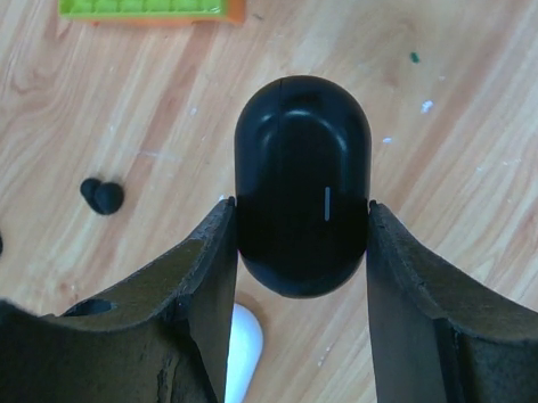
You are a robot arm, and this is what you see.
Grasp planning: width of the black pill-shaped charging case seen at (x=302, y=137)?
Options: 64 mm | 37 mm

37 mm

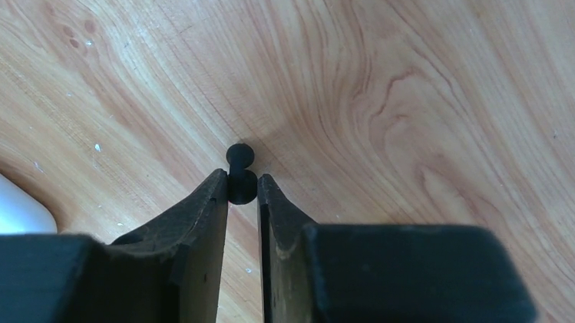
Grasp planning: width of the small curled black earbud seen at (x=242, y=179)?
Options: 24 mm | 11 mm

11 mm

